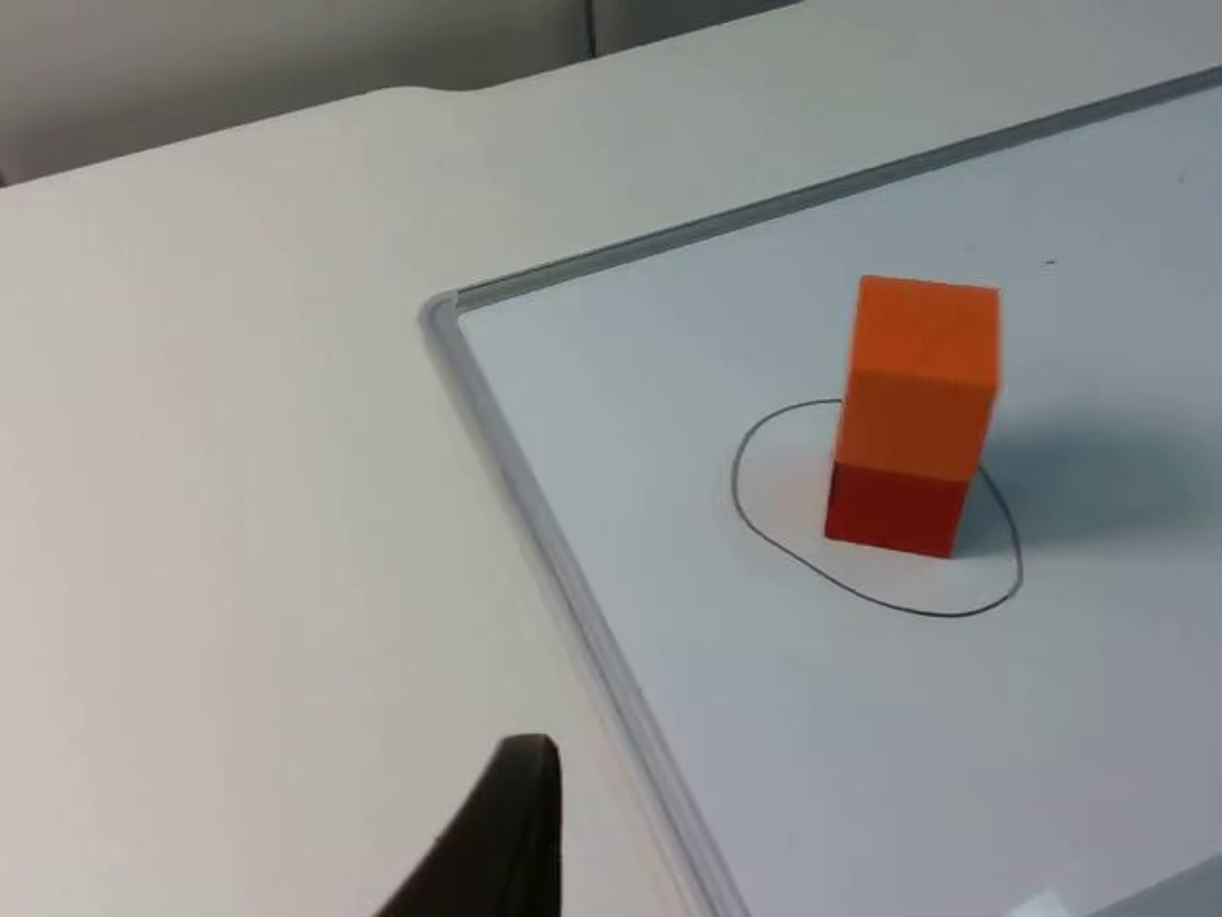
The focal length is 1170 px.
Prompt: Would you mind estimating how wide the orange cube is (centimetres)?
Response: About 5.0cm.

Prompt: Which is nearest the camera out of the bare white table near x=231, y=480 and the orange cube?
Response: The orange cube.

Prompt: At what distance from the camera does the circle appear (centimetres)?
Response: About 47.6cm.

